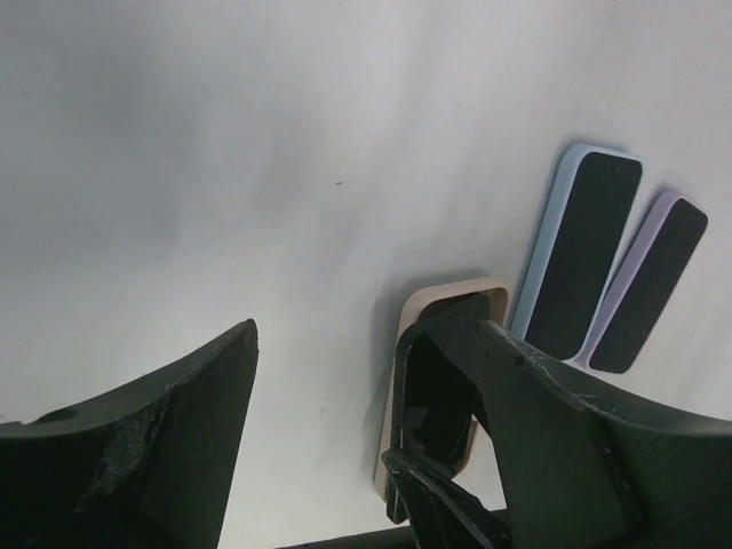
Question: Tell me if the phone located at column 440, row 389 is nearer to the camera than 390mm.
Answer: Yes.

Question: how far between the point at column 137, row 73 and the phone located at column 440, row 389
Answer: I get 21.1cm.

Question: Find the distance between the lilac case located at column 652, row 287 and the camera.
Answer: 35.6cm.

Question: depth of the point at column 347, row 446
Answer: Estimated at 26.4cm.

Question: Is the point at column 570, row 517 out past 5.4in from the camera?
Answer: No.

